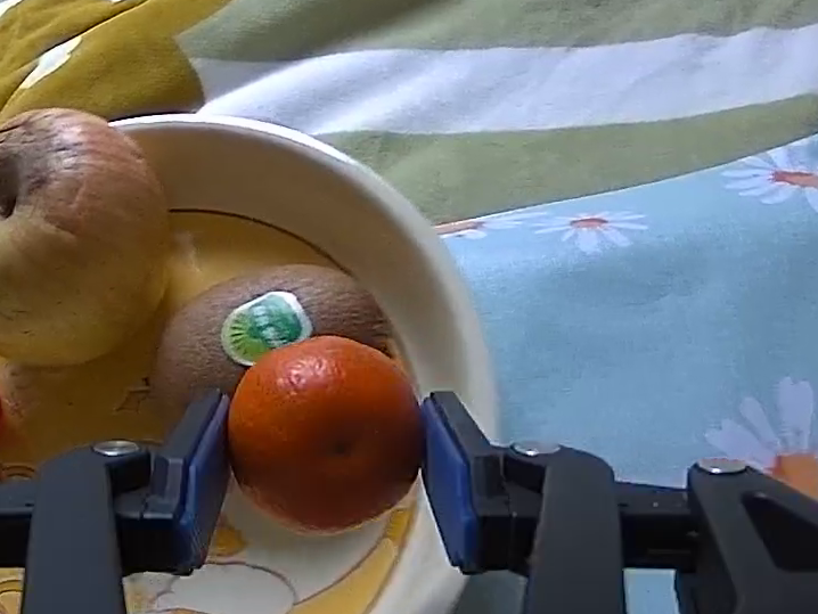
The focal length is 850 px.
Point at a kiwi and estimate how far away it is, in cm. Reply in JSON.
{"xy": [275, 319], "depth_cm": 21.0}
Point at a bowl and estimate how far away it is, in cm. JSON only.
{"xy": [425, 250], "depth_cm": 22.3}
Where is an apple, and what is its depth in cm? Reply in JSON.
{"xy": [46, 250], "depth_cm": 20.7}
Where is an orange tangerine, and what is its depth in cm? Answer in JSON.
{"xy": [324, 448], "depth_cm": 12.5}
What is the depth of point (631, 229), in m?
0.260
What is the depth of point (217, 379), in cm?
20.6
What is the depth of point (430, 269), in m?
0.220
